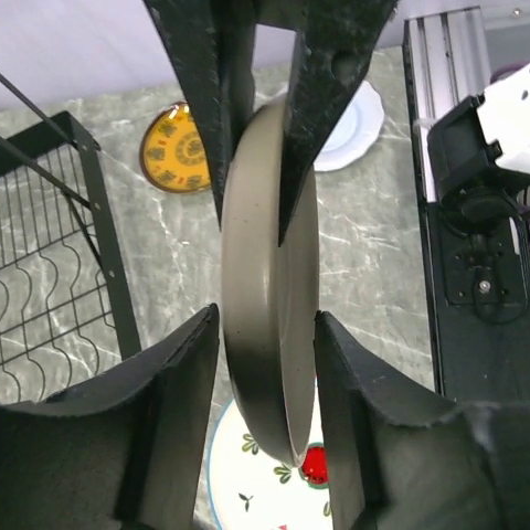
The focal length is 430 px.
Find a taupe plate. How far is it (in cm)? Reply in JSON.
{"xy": [268, 277], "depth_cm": 11.6}
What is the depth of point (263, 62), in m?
0.61
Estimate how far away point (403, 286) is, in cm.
46.0
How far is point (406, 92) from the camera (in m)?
0.54
